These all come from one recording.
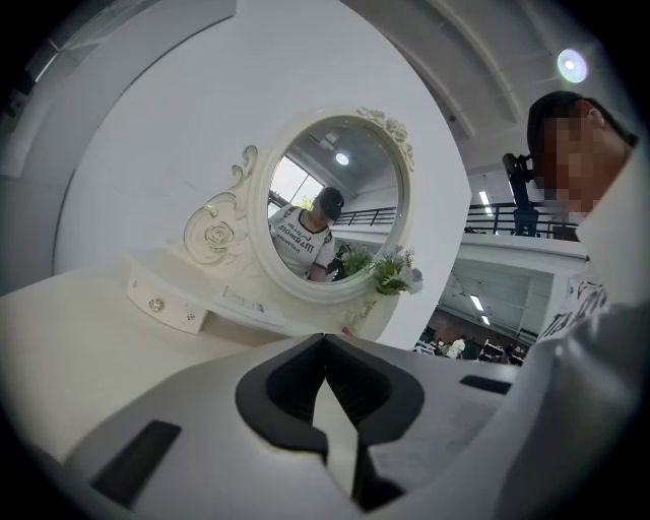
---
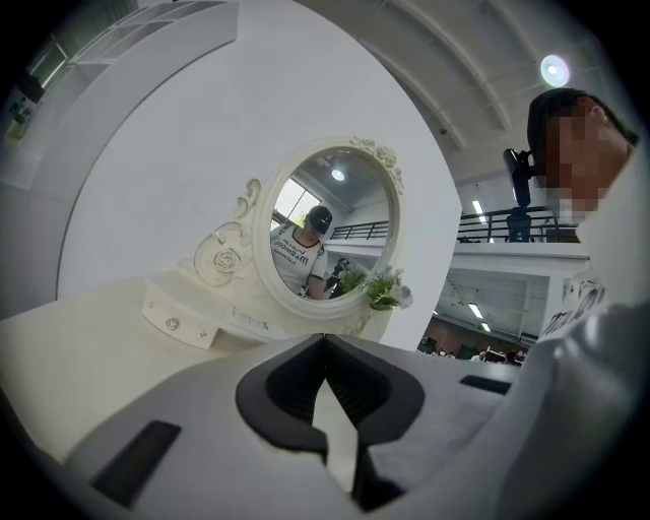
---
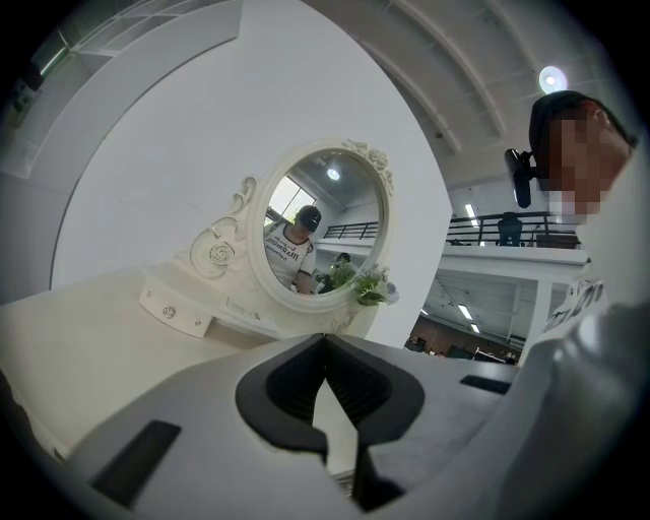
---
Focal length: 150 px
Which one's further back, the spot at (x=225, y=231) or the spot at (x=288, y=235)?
spot at (x=288, y=235)
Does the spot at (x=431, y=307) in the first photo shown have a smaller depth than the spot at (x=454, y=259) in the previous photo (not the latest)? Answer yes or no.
Yes
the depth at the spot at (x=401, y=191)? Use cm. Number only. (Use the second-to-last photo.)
55.8
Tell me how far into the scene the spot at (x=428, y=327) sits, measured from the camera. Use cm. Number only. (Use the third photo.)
386.4
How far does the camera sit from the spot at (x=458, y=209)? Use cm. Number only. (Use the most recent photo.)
311.0
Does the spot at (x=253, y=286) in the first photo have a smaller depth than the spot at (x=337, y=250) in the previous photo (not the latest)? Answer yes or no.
Yes
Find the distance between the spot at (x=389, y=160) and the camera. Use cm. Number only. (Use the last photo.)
60.1
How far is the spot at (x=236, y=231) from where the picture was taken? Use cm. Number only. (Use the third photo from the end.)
33.3
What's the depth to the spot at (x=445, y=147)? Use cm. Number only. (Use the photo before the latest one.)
254.7
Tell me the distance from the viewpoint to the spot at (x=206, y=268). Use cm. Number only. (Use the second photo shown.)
34.4
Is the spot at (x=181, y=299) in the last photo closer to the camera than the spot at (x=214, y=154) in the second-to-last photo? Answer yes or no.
Yes
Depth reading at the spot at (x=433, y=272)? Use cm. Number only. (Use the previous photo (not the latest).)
72.5
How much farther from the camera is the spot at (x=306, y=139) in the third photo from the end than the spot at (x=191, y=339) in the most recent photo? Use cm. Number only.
10.8
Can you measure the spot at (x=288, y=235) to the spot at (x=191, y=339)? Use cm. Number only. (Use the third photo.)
38.7
